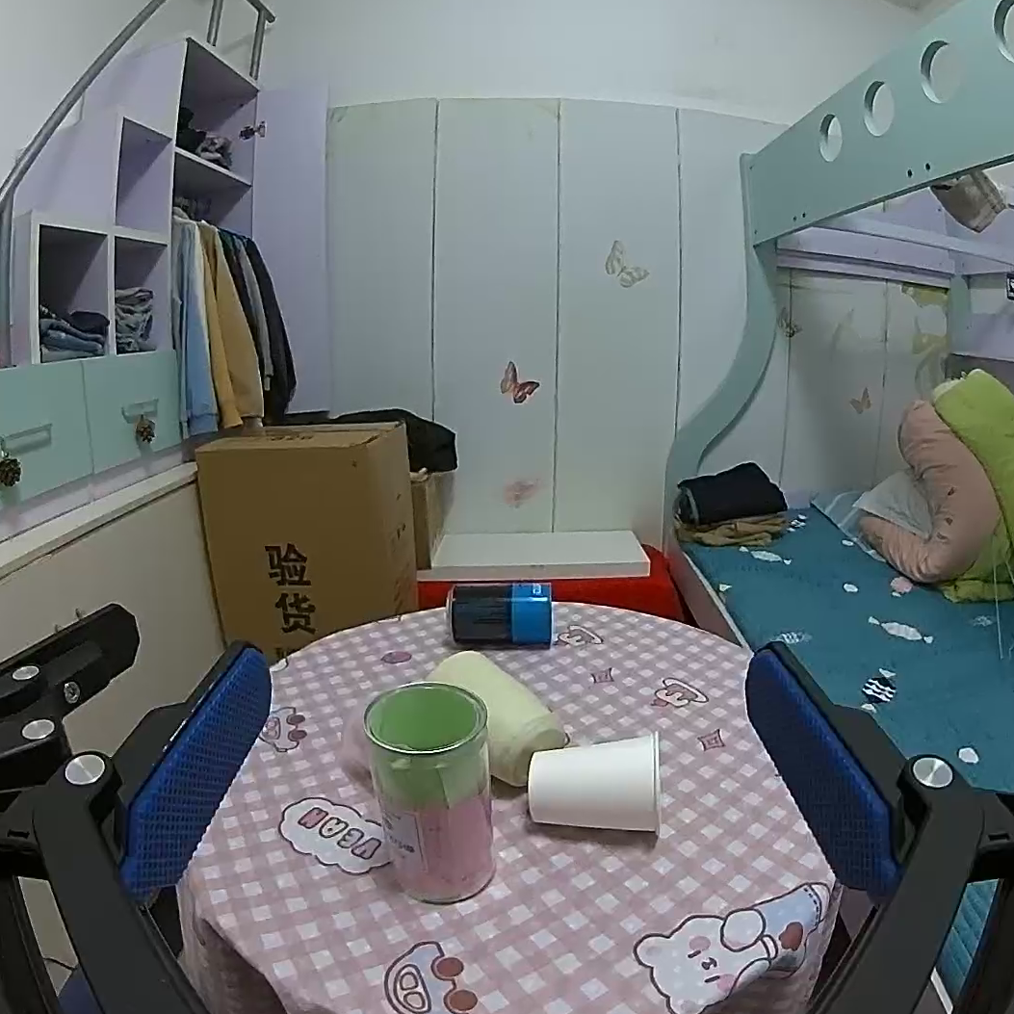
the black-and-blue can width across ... 7 cm
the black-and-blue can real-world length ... 11 cm
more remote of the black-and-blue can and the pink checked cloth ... the black-and-blue can
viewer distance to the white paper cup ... 34 cm
